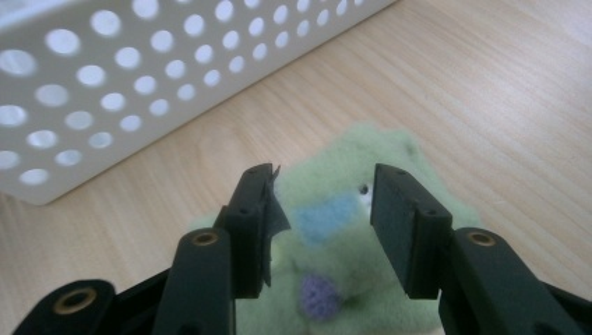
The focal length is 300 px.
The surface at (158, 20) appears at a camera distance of 12 cm.
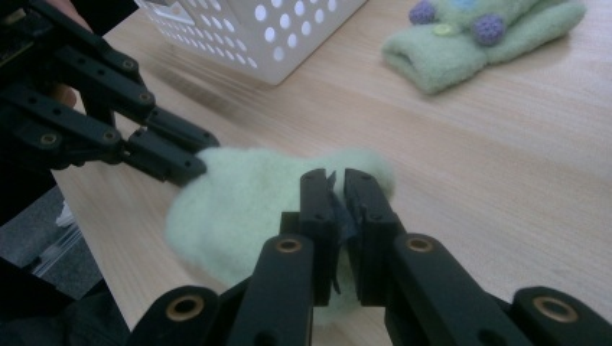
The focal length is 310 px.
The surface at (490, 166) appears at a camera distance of 15 cm.
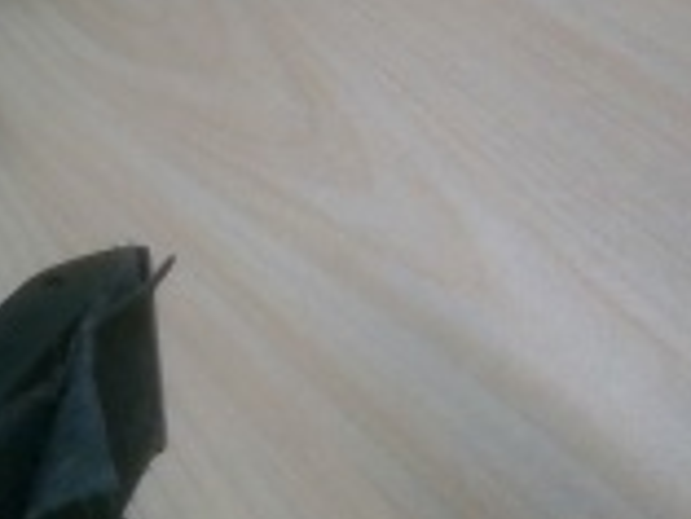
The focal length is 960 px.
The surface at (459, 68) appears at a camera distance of 17 cm.
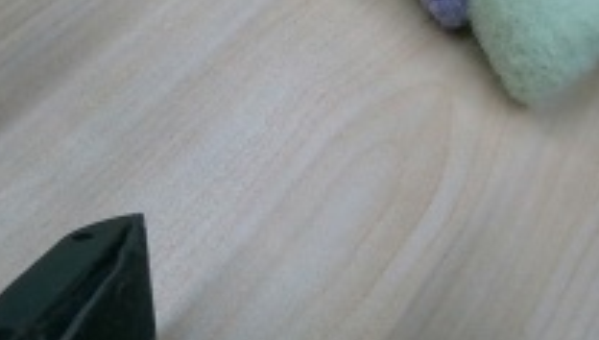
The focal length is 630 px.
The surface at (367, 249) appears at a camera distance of 13 cm.
